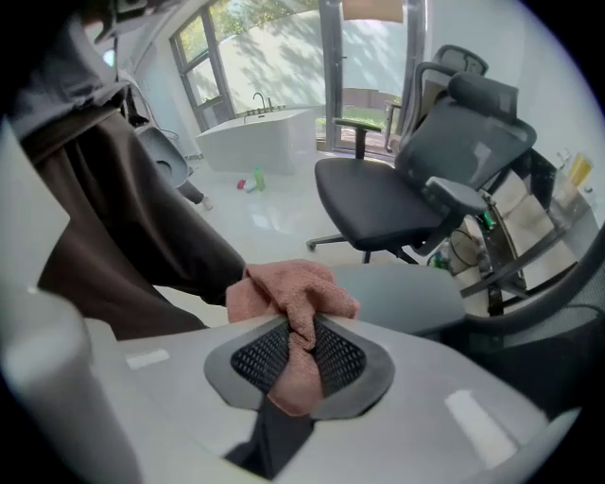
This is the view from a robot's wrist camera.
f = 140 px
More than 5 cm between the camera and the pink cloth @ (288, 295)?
yes
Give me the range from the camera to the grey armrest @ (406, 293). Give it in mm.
approx. 129 mm
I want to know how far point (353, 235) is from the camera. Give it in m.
approx. 0.375 m
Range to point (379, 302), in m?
approx. 0.127 m
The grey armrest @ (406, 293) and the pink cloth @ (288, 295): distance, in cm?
approx. 12.7 cm
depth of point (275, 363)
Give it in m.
approx. 0.079 m
